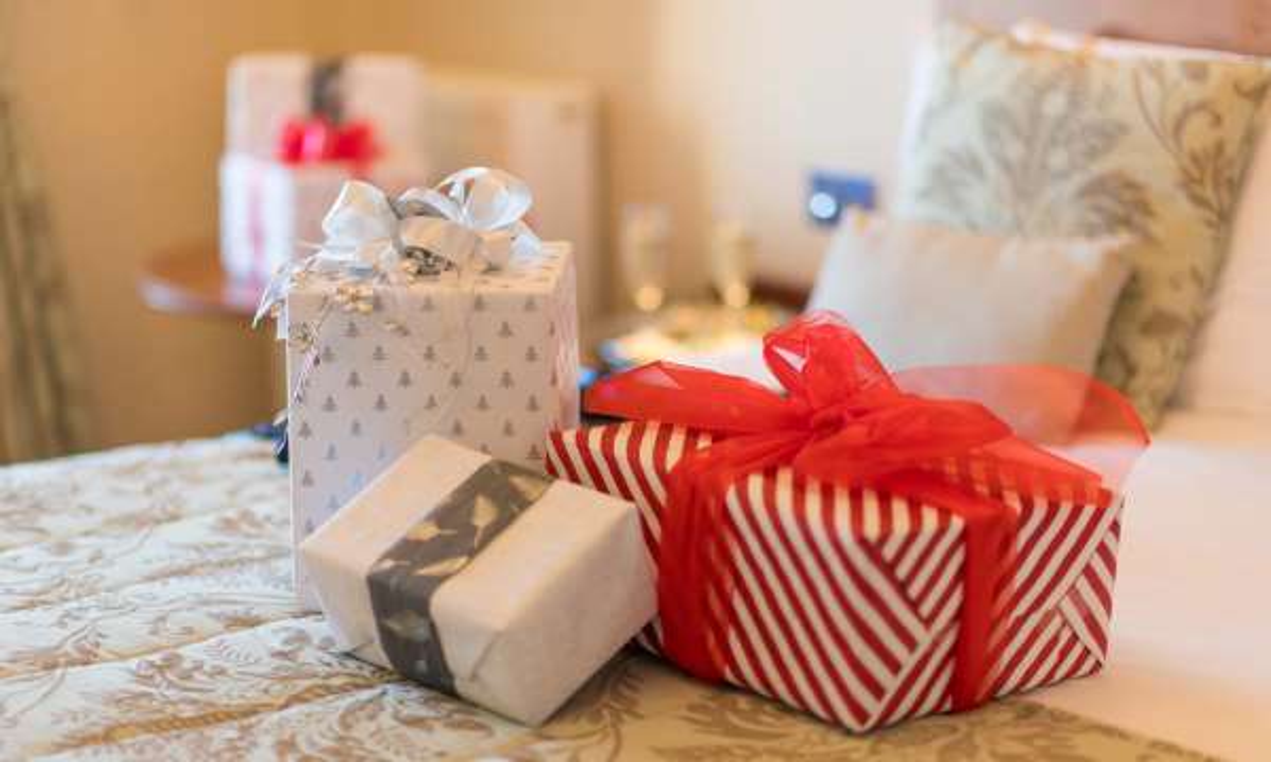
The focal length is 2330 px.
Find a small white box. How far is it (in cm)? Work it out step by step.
Position in the image: (484, 576)
Edges: (301, 547), (653, 610)
Span in pixels = √((653 - 301)² + (610 - 547)²) = 358 px
Real span ≈ 20.5 cm
Depth = focal length × real span / span in pixels = 2330 × 20.5 / 358 = 133.4 cm
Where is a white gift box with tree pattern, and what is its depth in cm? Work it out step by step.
Position in the image: (426, 375)
Edges: (291, 439), (575, 307)
Span in pixels = √((575 - 291)² + (439 - 307)²) = 313 px
Real span ≈ 19.3 cm
Depth = focal length × real span / span in pixels = 2330 × 19.3 / 313 = 143.7 cm
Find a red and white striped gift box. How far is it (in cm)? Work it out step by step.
Position in the image: (869, 583)
Edges: (547, 464), (1106, 642)
Span in pixels = √((1106 - 547)² + (642 - 464)²) = 587 px
Real span ≈ 33.4 cm
Depth = focal length × real span / span in pixels = 2330 × 33.4 / 587 = 132.6 cm
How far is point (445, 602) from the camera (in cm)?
130.2
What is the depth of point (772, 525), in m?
1.318
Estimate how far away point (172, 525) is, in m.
1.620
